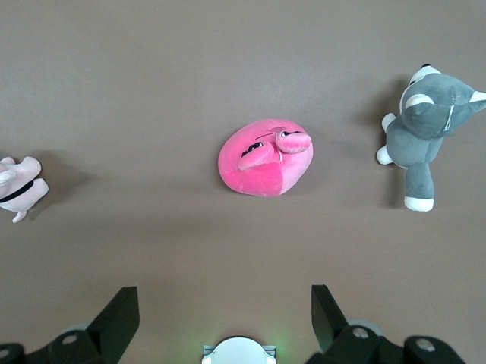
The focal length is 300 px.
If I'm looking through this camera, how far away is the pink toy @ (266,157) (cm)? Leave out the unit. Answer: 49.2
Quick one: lateral offset from the jaws to the pink toy @ (266,157) (cm)? Answer: 5.0 to the right
Which one, up or down in the camera frame, makes the tool point straight at the pink toy @ (266,157)? Answer: up
